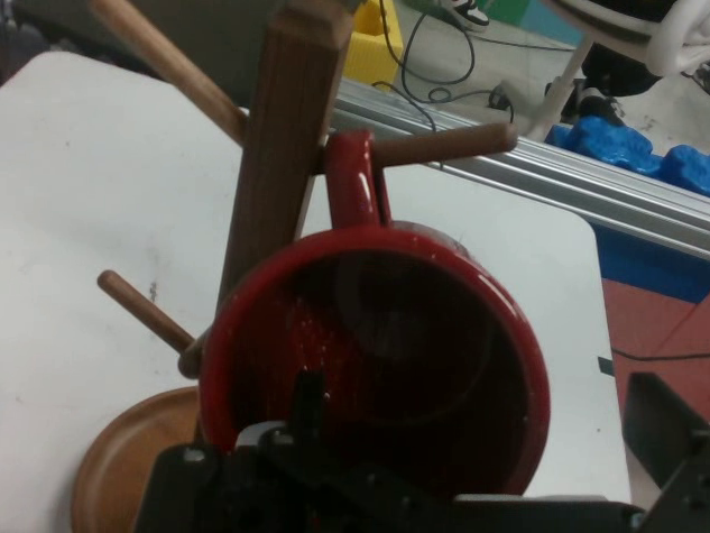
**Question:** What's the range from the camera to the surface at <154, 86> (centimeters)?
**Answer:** Its depth is about 71.2 cm.

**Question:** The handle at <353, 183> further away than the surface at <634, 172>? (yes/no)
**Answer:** No.

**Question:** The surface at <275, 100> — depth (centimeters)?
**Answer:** Close to 19.3 cm.

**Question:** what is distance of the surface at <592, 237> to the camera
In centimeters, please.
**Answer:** 70.5 cm, roughly.

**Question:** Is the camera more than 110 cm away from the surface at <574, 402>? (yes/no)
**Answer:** No.

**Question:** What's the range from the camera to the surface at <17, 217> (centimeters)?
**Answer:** Depth: 53.9 cm.

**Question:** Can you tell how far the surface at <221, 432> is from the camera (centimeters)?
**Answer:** That's 19.1 cm.

